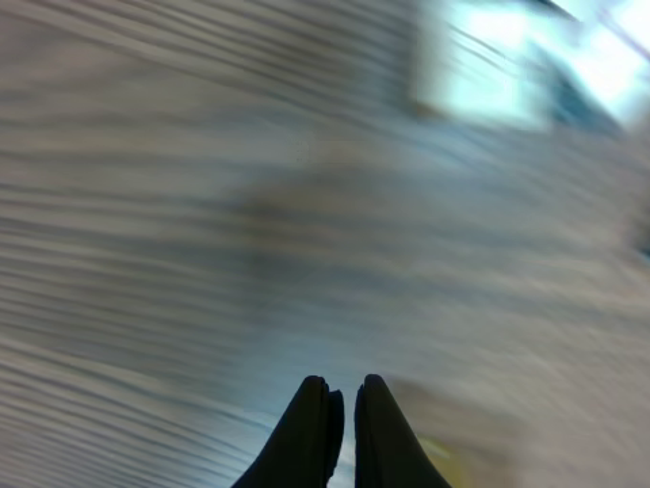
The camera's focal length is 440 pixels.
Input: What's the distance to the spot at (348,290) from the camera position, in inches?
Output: I'd say 6.6in.
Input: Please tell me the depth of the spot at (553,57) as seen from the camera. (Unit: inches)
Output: Close to 5.7in.
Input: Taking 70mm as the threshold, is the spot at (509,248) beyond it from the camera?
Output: yes
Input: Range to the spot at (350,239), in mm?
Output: Around 164mm.
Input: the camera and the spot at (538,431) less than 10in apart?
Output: yes
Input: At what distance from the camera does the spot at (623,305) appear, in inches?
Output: 6.5in from the camera.
